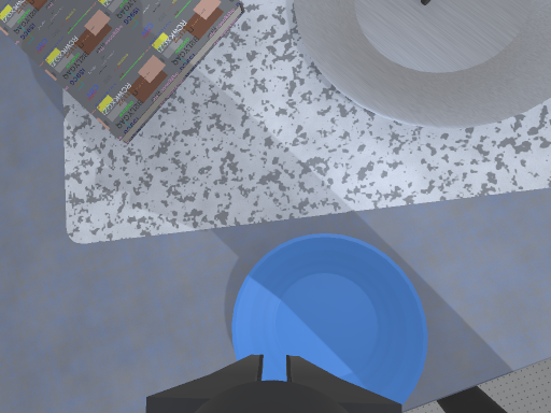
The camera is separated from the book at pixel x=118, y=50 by 31.3 cm.
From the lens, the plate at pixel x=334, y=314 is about 26.9 cm away.
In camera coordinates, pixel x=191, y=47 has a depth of 30.3 cm.
